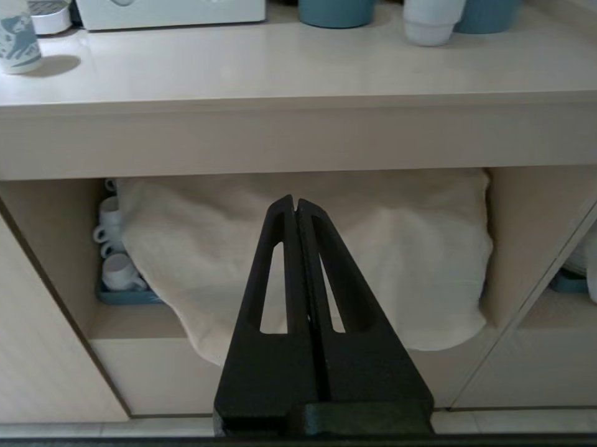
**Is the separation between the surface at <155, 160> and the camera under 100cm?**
yes

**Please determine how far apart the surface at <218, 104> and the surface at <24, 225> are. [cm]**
Roughly 36.0cm.

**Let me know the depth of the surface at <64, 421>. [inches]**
37.9in, roughly.

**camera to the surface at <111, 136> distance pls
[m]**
About 0.453m.

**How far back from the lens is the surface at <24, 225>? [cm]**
About 55.6cm from the camera.

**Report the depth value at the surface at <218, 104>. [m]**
Around 0.438m.

